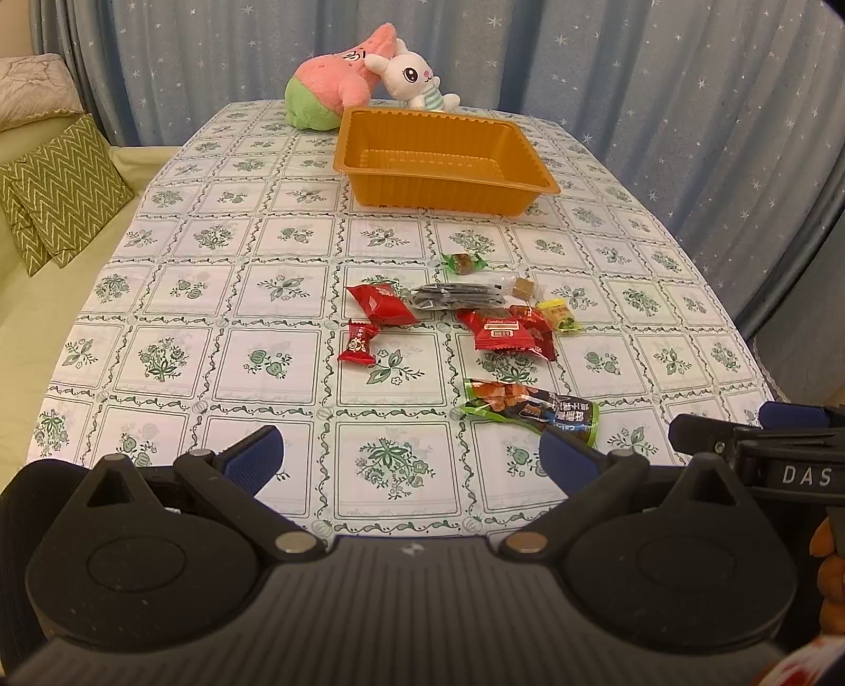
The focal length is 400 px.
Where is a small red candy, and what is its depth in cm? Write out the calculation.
Location: (359, 343)
Edge pixels: (356, 363), (362, 322)
Size in the image = √((362 − 356)² + (363 − 322)²) = 41 px
Actual size ≈ 3.4 cm
Depth = focal length × actual size ÷ size in the image = 400 × 3.4 ÷ 41 = 33.2 cm
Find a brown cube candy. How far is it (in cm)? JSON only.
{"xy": [523, 288], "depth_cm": 39.1}
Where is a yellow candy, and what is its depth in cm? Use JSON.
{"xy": [559, 315], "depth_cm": 36.9}
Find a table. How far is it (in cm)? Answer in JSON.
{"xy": [175, 296], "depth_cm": 34.4}
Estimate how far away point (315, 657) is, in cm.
3.6
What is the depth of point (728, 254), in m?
1.01
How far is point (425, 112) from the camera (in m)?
0.54
